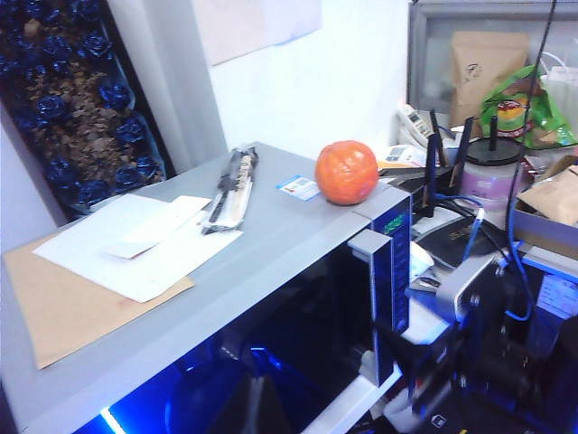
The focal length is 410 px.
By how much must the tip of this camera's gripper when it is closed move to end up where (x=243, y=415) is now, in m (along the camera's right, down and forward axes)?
(-0.002, 0.004, -0.007)

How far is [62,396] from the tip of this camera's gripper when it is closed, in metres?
0.298

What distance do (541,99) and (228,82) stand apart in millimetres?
675

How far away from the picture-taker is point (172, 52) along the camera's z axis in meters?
0.809

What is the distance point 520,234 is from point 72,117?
0.835 m

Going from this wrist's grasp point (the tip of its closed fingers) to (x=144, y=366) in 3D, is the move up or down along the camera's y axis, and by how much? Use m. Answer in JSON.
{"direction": "down", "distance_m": 0.082}

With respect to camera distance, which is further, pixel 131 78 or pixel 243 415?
pixel 131 78

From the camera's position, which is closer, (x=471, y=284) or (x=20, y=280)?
(x=471, y=284)

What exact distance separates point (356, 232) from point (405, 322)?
24.5cm

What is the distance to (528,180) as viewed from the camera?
3.007ft

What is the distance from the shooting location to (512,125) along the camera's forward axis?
37.36 inches

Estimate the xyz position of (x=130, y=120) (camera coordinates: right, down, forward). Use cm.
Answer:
(-29.7, -17.4, 73.6)

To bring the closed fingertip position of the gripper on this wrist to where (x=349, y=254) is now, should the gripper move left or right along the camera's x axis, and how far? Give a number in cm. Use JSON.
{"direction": "right", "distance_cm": 6.8}

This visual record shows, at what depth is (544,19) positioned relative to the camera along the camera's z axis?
3.003 ft

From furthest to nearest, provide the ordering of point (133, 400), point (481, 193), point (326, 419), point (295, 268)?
point (481, 193) → point (326, 419) → point (295, 268) → point (133, 400)

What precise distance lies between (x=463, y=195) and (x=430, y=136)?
0.742 ft

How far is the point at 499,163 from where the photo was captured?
0.897 metres

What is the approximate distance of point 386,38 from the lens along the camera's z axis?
1.021 m

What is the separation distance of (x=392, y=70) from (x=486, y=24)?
9.85 inches

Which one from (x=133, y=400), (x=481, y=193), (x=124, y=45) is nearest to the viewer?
(x=133, y=400)

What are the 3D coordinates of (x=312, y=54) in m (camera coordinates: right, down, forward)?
(0.033, -0.349, 0.880)

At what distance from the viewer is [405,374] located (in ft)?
1.319

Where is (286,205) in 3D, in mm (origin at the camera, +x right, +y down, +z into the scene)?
(-13, -16, 517)

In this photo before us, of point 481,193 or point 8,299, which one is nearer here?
point 8,299

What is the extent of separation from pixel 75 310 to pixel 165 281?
0.281ft

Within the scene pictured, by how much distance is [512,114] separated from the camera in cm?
94.0

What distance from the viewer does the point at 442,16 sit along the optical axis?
3.693ft
